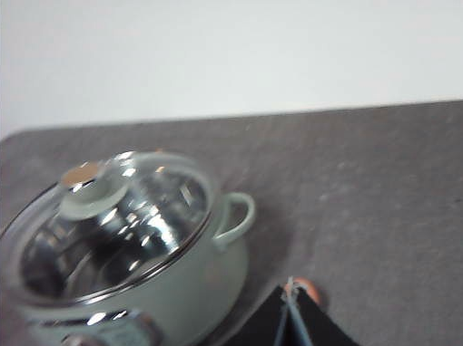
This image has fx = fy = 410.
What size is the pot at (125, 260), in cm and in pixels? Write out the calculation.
Actual size ≈ 20.8 cm
Opposite edges: (64, 174), (203, 337)
Size in the image = √((203 − 64)² + (337 − 174)²) = 214 px
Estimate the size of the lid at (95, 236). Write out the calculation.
Actual size ≈ 21.3 cm
Opposite edges: (23, 297), (188, 159)
Size in the image = √((188 − 23)² + (297 − 159)²) = 215 px
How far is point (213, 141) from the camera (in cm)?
77.7
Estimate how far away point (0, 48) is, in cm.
84.7
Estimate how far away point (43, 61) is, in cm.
84.8
